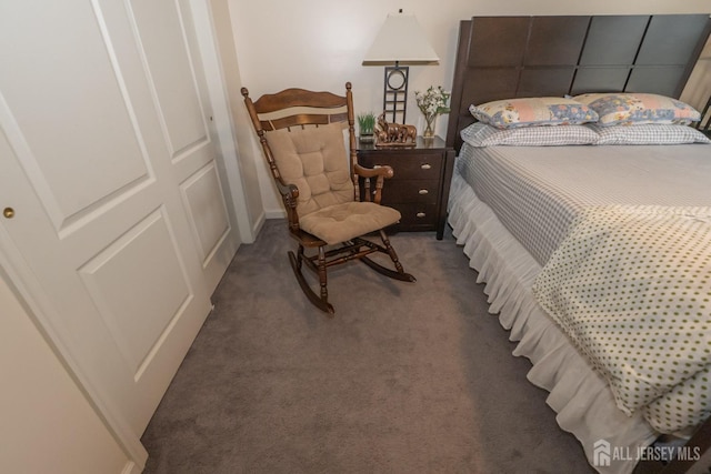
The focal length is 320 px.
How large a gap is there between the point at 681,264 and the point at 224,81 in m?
2.28

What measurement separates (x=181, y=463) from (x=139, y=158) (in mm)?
1152

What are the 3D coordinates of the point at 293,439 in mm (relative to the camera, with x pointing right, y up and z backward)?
(-234, -767, -1203)

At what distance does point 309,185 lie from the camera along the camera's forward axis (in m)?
1.96

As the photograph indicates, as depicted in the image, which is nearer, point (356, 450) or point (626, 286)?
point (626, 286)

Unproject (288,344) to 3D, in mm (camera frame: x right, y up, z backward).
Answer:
(-340, -546, -1606)

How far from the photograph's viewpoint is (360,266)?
2182mm

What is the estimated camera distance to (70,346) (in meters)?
0.90

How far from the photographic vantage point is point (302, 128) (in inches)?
76.4

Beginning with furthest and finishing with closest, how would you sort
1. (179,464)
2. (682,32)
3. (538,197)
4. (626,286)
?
(682,32) > (538,197) > (179,464) > (626,286)

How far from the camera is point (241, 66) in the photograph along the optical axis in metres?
2.32

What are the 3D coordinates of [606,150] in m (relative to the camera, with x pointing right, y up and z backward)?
(1.59, 0.55, -2.01)

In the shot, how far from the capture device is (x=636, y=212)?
112 cm

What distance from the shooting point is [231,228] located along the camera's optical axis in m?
2.32

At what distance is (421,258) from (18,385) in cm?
198

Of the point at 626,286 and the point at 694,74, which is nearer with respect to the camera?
the point at 626,286

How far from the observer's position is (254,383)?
1.41 m

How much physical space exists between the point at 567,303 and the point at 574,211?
1.29 feet

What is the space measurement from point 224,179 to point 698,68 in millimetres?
3599

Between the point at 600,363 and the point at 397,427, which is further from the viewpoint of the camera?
the point at 397,427

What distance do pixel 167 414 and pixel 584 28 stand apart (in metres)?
3.32

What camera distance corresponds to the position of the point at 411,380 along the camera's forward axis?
1.42 metres

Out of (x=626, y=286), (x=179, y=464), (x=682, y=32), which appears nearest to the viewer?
(x=626, y=286)
